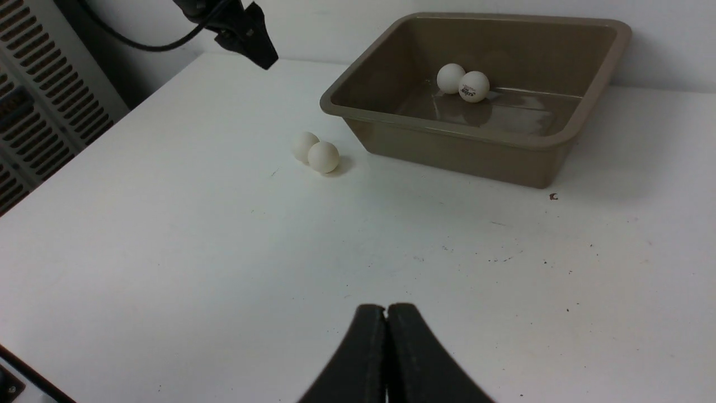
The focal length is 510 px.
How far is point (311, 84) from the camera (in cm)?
83.7
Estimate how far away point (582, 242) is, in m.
0.489
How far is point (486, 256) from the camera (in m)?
0.506
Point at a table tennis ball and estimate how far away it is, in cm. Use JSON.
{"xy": [451, 73], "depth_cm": 69.1}
